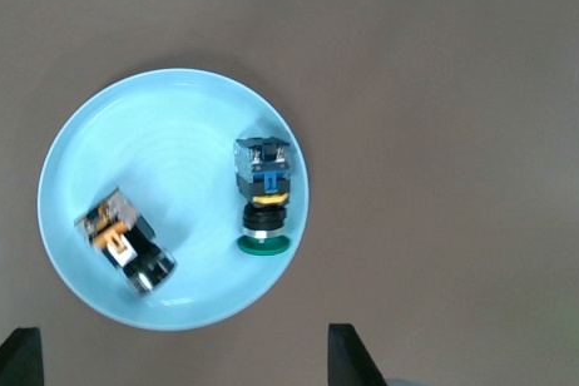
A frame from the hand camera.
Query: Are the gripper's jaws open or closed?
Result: Open
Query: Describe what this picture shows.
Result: Two electrical switch parts, one with a green cap, lie on a round light blue plate on a plain brownish-grey surface, with dark gripper jaws at the bottom edge.
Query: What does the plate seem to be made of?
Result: It seems to be made of plastic.
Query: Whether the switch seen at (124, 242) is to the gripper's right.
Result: No.
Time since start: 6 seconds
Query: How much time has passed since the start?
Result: 6 seconds
